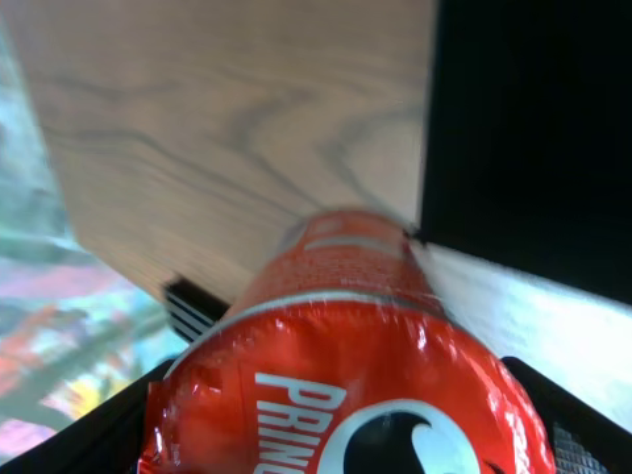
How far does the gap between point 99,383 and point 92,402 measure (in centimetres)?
5.5

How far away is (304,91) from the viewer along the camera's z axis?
0.803 feet

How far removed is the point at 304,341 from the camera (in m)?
0.067

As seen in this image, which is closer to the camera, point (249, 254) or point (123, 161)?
point (249, 254)

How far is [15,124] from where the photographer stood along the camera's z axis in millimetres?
831

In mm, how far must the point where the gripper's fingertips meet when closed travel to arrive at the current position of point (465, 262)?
136

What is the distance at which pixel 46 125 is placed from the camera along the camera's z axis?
60.8cm

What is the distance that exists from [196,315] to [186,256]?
0.061 meters

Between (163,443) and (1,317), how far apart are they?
1.064 m

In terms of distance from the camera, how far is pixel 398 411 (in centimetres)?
6.8

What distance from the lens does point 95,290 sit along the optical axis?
3.378 feet

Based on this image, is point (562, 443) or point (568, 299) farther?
point (568, 299)

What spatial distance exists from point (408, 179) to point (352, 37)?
0.249ft

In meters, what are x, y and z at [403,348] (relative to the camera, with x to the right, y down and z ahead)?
(0.014, 0.017, 0.065)

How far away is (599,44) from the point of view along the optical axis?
0.139m

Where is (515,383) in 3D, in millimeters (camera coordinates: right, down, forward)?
(32, 23, 66)

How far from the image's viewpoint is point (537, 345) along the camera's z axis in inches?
7.74

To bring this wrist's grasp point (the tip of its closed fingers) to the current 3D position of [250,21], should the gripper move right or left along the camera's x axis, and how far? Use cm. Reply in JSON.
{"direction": "left", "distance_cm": 4.3}

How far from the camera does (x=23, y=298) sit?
93.1 centimetres

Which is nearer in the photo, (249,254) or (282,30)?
(282,30)

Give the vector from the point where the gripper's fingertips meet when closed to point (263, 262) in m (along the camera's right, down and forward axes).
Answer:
(-0.044, -0.014, 0.243)

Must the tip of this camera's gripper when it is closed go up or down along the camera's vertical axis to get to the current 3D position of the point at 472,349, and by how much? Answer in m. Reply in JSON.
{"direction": "up", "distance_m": 0.017}

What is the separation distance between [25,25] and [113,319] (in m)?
0.741

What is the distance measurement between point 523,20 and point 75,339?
114.3cm

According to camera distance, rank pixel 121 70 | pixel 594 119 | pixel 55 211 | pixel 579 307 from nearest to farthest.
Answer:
pixel 594 119
pixel 579 307
pixel 121 70
pixel 55 211

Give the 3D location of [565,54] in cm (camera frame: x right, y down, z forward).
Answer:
(8.9, -6.5, 14.7)

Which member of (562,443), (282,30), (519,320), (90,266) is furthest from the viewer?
(90,266)
